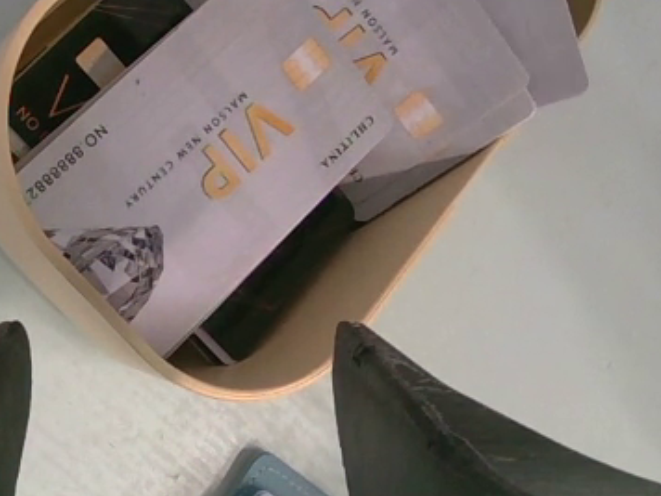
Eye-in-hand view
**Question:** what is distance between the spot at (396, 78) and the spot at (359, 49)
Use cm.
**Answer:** 1.2

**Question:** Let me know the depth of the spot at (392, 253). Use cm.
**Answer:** 20.0

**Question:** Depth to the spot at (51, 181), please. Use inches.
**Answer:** 6.4

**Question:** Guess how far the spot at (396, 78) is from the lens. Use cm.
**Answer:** 20.2

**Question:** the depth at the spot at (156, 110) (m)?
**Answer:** 0.176

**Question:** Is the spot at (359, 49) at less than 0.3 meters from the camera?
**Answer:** Yes

